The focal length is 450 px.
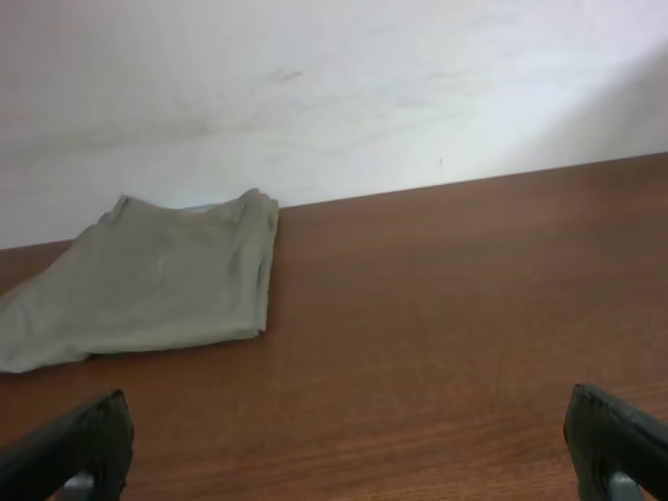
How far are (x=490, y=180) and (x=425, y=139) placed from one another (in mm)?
109

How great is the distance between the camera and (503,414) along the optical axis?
0.943ft

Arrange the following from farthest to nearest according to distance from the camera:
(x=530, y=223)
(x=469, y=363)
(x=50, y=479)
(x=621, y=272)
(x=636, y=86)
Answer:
(x=636, y=86) > (x=530, y=223) > (x=621, y=272) > (x=469, y=363) > (x=50, y=479)

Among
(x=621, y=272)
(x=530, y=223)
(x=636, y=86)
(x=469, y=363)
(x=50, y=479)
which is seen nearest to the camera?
(x=50, y=479)

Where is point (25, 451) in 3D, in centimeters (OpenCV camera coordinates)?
(-4.6, 3.0, 6.9)

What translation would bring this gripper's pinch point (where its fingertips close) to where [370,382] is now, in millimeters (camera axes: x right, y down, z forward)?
(25, 63, 236)

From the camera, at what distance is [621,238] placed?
443 millimetres

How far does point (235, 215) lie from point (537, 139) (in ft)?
1.343

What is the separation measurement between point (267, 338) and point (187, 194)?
1.008 feet

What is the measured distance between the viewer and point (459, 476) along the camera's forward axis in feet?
0.840

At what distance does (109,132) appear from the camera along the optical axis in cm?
57.6

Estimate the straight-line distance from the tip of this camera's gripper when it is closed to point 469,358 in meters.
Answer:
0.263

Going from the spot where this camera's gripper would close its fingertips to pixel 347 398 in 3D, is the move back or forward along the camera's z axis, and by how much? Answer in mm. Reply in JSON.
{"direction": "forward", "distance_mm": 225}

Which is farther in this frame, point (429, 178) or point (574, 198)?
point (429, 178)

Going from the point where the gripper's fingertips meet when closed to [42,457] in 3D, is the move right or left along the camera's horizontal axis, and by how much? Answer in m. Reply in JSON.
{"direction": "left", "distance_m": 0.048}

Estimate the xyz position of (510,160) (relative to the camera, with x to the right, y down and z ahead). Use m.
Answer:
(0.241, -0.123, 0.608)

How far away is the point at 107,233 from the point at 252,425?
1.142 feet

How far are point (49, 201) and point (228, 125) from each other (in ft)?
0.884

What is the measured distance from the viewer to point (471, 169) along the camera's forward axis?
612 millimetres

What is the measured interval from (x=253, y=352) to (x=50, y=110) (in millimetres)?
421

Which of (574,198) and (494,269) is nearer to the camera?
(494,269)

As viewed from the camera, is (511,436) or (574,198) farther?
(574,198)

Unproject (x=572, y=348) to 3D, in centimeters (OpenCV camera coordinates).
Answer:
(17.7, 7.3, 32.6)

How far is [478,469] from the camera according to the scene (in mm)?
258

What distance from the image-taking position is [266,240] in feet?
1.676

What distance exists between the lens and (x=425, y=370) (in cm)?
33.2

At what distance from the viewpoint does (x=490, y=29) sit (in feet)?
1.732
